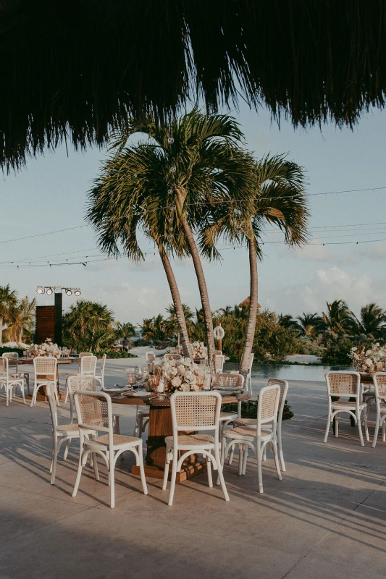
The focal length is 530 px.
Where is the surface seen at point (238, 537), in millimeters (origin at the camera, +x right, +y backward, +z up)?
(300, -3492, -1629)

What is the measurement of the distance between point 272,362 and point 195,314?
226 inches

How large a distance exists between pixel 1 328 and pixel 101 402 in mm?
27545

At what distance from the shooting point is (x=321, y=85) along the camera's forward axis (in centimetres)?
177

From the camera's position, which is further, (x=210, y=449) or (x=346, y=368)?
(x=346, y=368)

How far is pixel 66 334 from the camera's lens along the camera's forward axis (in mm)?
24406

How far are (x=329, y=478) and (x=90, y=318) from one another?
20383mm

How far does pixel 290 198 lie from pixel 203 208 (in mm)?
1538

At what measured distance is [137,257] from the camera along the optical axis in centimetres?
986

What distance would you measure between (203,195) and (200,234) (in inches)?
40.1

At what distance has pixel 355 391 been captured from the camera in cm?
651

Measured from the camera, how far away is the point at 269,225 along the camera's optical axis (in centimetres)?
995

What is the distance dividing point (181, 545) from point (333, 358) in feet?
52.3

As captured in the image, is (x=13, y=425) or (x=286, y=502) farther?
(x=13, y=425)

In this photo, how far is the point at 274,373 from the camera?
14.5 metres

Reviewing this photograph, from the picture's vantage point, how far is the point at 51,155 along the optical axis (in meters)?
2.56

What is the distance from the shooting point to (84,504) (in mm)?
4168

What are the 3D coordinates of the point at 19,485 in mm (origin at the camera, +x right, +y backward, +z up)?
(-1523, -4680, -1730)

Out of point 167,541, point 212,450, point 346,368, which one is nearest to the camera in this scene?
point 167,541

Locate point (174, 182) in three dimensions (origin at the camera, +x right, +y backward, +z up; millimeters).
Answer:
(-279, -8195, 1646)

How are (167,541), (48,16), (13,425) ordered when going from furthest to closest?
(13,425)
(167,541)
(48,16)

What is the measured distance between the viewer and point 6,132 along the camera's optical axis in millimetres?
2334

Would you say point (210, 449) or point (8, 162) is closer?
point (8, 162)
